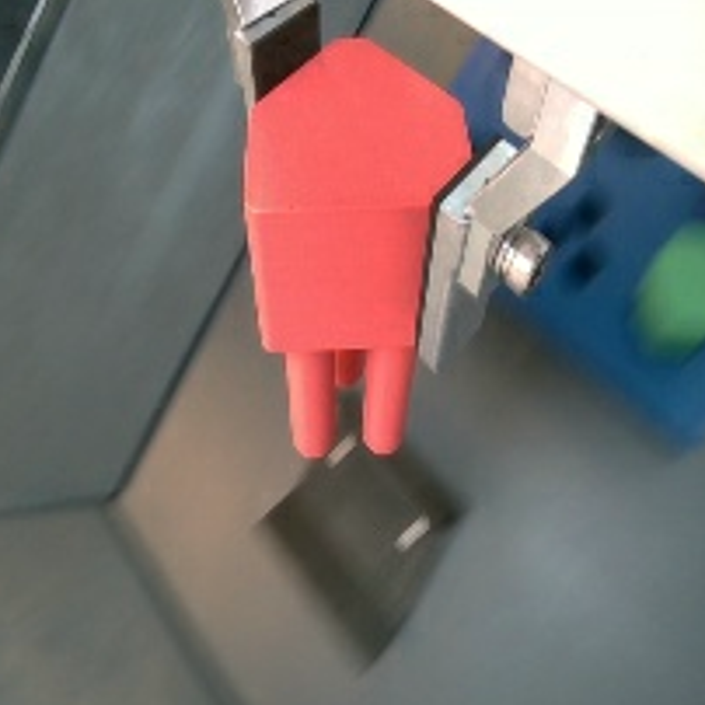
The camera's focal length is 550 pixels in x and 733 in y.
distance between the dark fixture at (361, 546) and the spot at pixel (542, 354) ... 7 inches
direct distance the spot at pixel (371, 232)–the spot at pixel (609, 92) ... 2 inches
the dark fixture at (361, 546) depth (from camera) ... 17 inches
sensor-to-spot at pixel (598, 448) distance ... 15 inches
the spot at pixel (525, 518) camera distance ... 15 inches
